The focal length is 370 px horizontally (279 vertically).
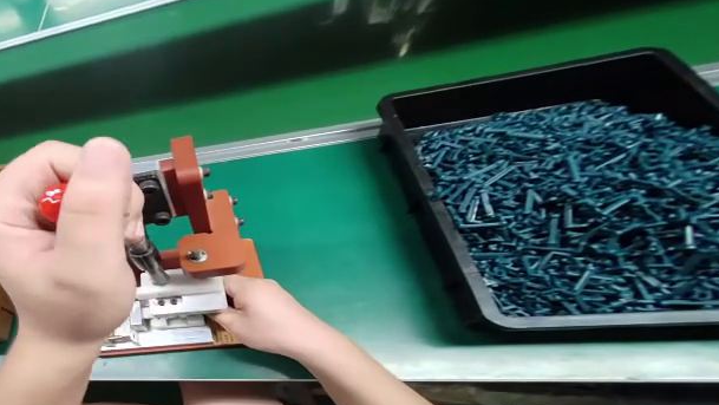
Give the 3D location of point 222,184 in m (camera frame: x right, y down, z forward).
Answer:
(-0.168, -0.049, 0.551)

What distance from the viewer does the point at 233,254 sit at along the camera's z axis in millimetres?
292

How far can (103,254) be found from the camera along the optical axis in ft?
0.327

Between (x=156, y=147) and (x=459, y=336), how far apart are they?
0.923 metres

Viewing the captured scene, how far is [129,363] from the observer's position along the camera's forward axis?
1.033 ft

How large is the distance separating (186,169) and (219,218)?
0.275 ft

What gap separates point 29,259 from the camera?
0.312 ft

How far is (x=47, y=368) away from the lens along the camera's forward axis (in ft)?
0.361

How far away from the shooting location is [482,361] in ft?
1.346

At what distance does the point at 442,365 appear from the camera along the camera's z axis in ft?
1.314

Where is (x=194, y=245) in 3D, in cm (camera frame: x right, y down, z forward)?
(-11.1, 3.4, 28.5)

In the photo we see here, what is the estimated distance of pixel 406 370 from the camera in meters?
0.391

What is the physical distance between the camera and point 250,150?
588mm

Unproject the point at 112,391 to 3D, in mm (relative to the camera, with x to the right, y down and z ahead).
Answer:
(-803, 926, 1080)
